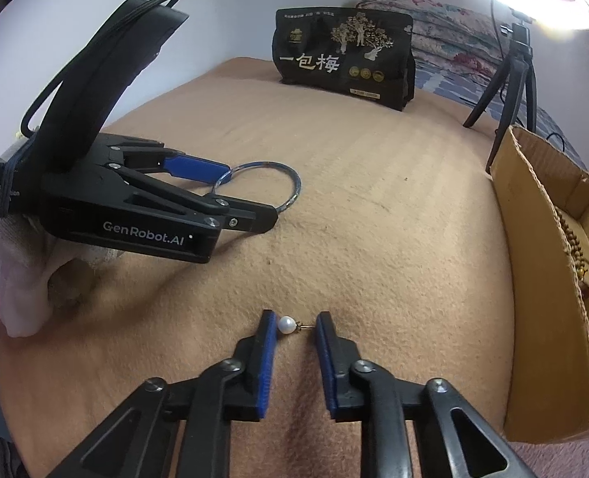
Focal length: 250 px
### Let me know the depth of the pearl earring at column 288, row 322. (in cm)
11.6 centimeters.

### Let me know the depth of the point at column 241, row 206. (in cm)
14.0 centimeters.

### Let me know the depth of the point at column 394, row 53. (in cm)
25.1 centimeters.

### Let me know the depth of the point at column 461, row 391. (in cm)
8.8 centimeters.

